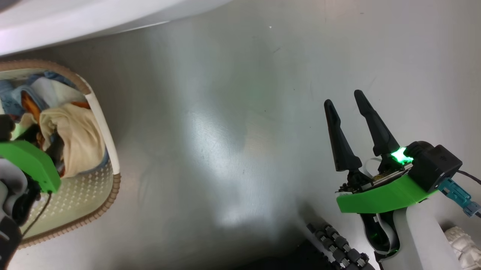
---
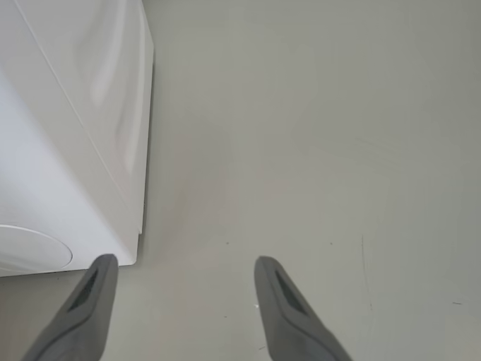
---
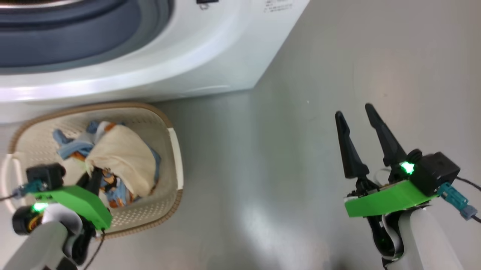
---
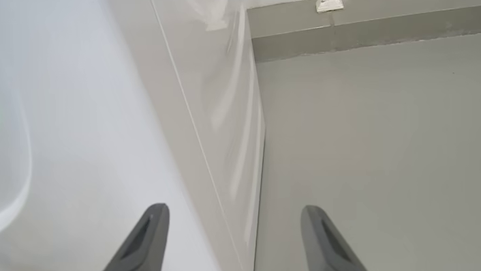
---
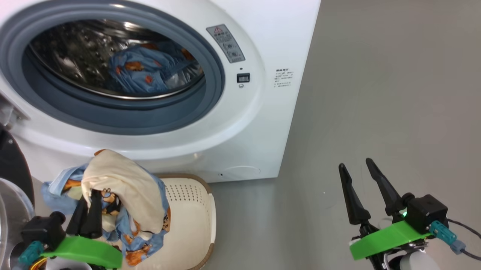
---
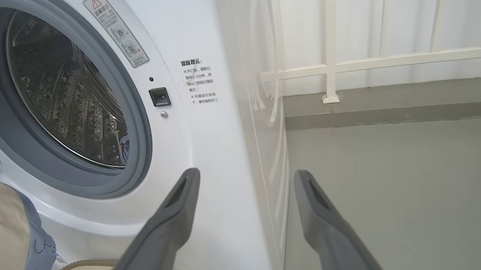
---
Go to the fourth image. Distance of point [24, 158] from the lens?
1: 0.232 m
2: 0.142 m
1
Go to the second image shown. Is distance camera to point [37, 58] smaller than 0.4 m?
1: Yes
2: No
1
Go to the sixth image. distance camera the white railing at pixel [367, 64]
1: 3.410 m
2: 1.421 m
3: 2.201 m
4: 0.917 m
4
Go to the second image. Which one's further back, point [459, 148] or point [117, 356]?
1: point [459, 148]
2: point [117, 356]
1
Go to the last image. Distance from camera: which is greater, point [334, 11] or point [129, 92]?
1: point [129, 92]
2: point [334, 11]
2
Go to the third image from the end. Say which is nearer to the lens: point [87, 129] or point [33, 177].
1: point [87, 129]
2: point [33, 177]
1
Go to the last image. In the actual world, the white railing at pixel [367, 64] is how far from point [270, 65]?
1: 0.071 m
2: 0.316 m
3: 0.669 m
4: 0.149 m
3
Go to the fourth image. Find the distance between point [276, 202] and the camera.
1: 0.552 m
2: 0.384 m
1
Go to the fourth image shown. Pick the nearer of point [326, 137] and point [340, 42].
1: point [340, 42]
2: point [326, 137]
2
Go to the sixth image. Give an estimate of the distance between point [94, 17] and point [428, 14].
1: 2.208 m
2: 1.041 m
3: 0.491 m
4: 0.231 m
2
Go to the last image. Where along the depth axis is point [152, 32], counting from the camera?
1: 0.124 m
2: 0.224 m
2
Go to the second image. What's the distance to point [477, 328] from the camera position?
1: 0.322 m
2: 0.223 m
1
